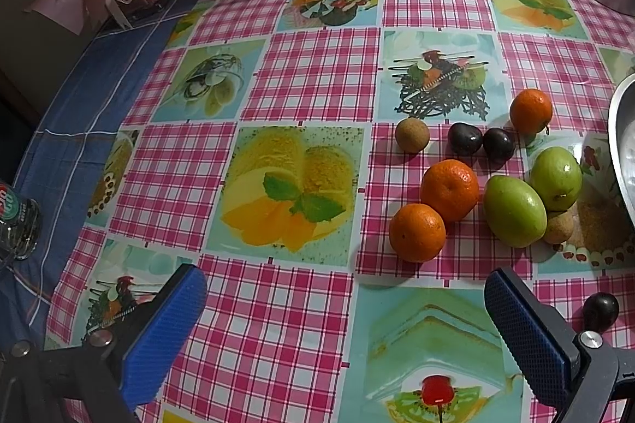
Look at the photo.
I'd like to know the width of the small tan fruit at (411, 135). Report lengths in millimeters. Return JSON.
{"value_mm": 26}
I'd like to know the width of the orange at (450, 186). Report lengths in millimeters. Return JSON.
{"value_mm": 39}
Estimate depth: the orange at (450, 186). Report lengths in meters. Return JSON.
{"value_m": 0.204}
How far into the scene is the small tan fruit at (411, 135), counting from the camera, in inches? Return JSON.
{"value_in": 9.5}
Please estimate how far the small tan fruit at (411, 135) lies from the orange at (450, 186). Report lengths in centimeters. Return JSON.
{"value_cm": 5.5}
